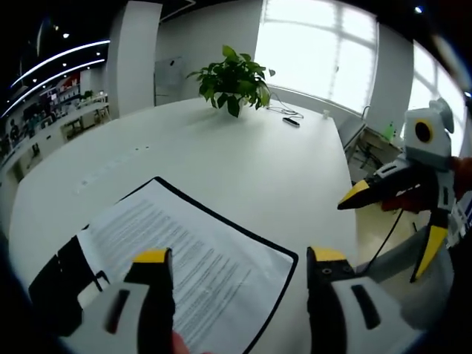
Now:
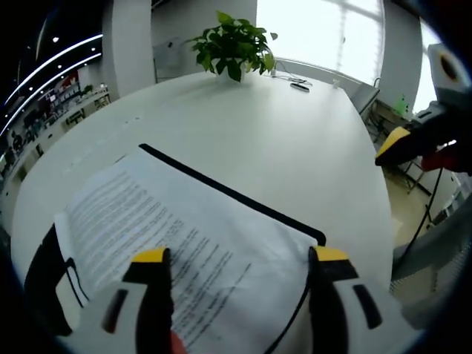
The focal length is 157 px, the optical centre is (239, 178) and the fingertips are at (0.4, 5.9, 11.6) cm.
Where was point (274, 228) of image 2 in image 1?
[263, 251]
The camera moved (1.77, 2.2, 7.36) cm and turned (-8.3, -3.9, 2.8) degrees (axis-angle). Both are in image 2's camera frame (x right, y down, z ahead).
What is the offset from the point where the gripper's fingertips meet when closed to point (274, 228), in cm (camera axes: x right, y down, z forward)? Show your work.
In image 1: (263, 251)
Lens distortion: small
With the camera's turn undone = (263, 251) rotated by (8.3, 3.9, -2.8) degrees = (275, 224)
Disparity in y = 224 - 228 = -4 px, too small to triangulate
Depth by eye ≈ 13.4 cm
Right of the camera ≈ 3.2 cm
Down from the camera ≈ 4.5 cm
Offset = (right, down, depth) - fingertips = (3.2, 4.5, 13.4) - (0.4, 5.9, 11.6) = (2.8, -1.4, 1.8) cm
Between the fingers? no
